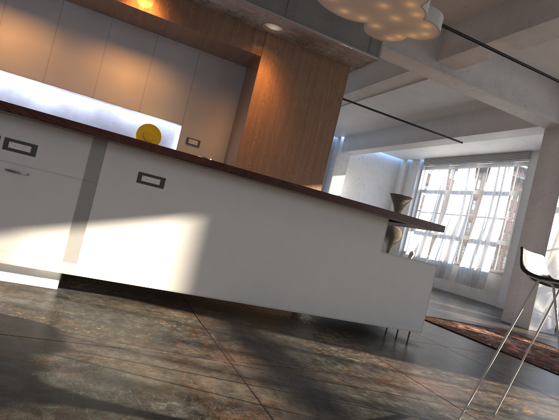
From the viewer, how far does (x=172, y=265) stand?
3030mm

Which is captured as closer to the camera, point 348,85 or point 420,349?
point 420,349

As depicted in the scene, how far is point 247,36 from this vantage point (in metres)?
5.25

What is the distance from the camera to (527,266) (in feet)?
7.20

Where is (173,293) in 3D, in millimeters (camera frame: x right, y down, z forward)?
(-936, 539, 3585)

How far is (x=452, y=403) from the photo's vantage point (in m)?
2.43

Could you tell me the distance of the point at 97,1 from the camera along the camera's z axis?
16.0 feet

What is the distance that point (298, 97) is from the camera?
5.51 m

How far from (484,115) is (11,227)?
30.4 feet

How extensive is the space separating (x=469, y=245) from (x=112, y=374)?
12572mm

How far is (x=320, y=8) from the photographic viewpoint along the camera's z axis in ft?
16.5

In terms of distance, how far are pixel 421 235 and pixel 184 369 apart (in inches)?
541

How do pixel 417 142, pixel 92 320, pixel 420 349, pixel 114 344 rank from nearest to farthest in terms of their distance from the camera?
1. pixel 114 344
2. pixel 92 320
3. pixel 420 349
4. pixel 417 142

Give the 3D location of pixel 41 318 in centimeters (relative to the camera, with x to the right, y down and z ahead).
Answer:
(-118, 45, 221)

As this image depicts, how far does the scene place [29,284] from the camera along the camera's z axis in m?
2.78

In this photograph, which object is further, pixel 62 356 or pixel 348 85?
pixel 348 85

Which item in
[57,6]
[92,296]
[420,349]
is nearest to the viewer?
[92,296]

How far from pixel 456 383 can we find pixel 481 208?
11.1 m

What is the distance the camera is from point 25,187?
8.82ft

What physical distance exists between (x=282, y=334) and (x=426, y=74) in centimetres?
535

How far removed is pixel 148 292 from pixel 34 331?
1.37 metres

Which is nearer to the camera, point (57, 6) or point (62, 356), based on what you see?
point (62, 356)

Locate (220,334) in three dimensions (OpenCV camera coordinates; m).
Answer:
(-0.44, 0.64, 2.69)
